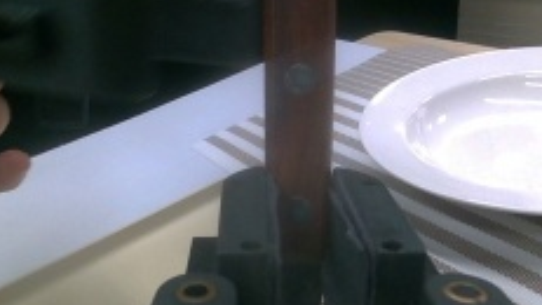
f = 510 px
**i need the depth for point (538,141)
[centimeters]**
33.9 centimeters, roughly.

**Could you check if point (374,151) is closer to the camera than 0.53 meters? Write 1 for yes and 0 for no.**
1

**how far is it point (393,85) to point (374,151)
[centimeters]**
9.5 centimeters

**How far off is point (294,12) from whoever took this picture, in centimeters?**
About 8.6 centimeters from the camera.

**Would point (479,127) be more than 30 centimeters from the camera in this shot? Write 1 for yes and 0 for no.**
1

